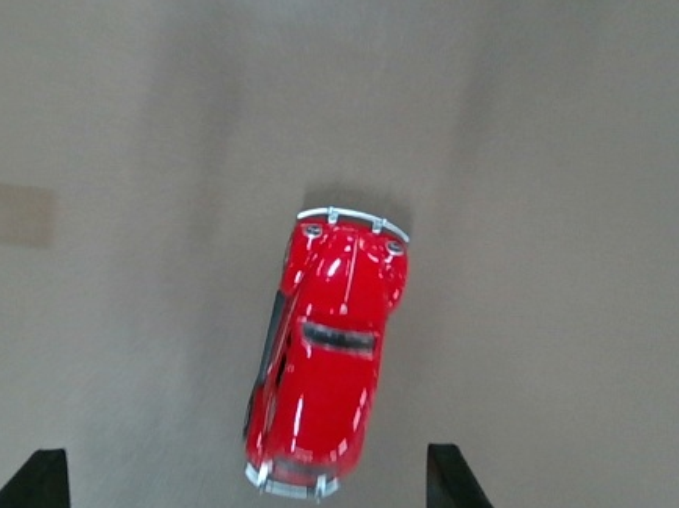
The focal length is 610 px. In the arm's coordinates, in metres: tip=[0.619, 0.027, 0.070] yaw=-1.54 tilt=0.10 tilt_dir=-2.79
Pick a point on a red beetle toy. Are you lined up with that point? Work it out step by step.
Red beetle toy: at (324, 352)
Going straight down, the gripper lands at: (256, 362)
Error right in the picture ~ 0.023 m
Error up in the picture ~ 0.012 m
Picture right, in the arm's axes = (cos(yaw), sin(yaw)) = (cos(-1.54), sin(-1.54)) = (0.031, -1.000)
Picture up, in the arm's axes = (-sin(yaw), cos(yaw)) = (1.000, 0.031)
Move = error right * picture right + error up * picture up = 0.023 * (0.031, -1.000) + 0.012 * (1.000, 0.031) = (0.013, -0.023) m
Target = tip + move = (0.619, 0.027) + (0.013, -0.023) = (0.632, 0.004) m
Distance to move = sqrt(0.013**2 + (-0.023)**2) = 0.026 m
Lined up (within 0.02 m)? 0.026 >= 0.02, so no
